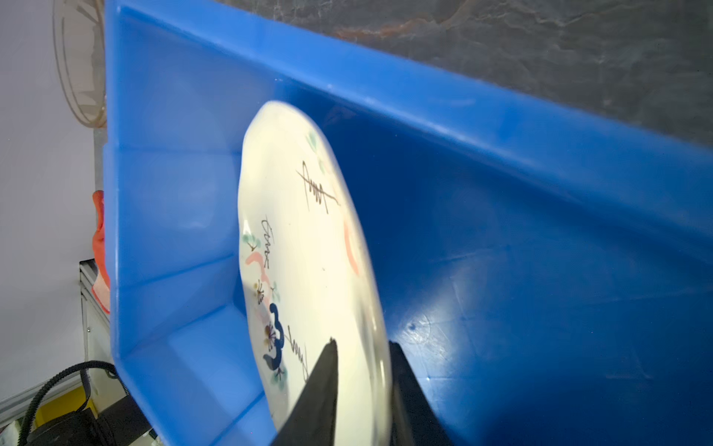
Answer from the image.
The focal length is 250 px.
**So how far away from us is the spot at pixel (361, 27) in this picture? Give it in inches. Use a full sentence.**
The distance from the camera to the spot at pixel (361, 27) is 6.3in.

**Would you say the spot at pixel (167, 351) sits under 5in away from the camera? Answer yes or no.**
No

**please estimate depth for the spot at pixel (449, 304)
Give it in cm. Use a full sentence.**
The spot at pixel (449, 304) is at a depth of 15.5cm.

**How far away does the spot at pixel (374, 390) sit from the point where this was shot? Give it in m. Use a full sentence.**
The camera is separated from the spot at pixel (374, 390) by 0.071m.

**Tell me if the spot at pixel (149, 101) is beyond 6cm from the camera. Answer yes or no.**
Yes

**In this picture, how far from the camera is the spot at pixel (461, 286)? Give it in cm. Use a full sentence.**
The depth of the spot at pixel (461, 286) is 15.0cm.

